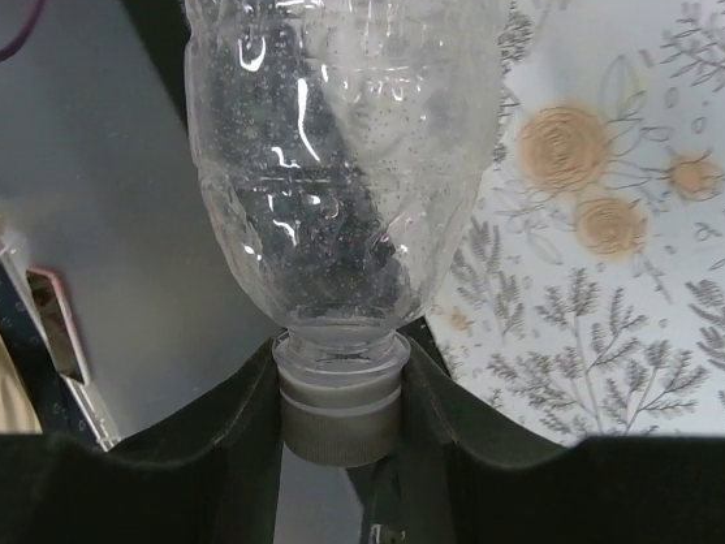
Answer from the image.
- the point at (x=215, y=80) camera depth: 92 mm.
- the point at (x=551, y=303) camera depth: 266 mm.
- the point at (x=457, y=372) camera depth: 313 mm.
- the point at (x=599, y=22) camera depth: 214 mm.
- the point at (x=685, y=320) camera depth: 234 mm.
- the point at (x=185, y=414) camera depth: 86 mm.
